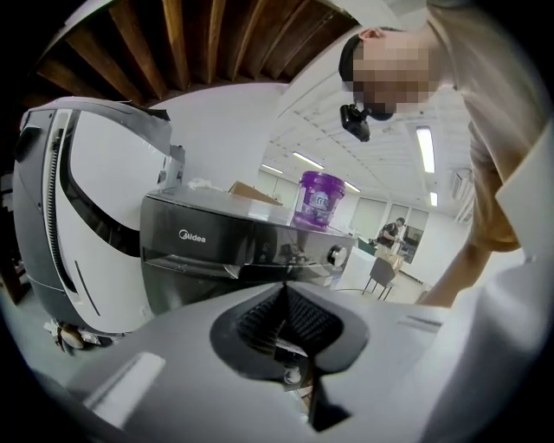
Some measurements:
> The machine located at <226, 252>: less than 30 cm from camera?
yes
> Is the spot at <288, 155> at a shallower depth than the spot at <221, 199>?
no
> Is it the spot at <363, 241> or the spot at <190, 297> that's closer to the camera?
The closer one is the spot at <190, 297>.
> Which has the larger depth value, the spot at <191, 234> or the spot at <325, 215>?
That's the spot at <325, 215>.
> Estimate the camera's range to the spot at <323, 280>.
It's about 38.0 cm away.
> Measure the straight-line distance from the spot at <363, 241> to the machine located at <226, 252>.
Roughly 580.7 cm in a straight line.
